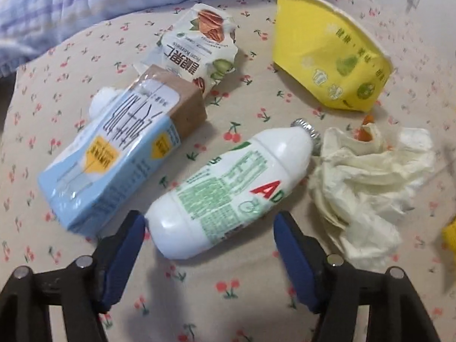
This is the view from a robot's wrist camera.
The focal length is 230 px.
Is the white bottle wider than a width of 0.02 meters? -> Yep.
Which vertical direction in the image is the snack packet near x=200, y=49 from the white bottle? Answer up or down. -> Up.
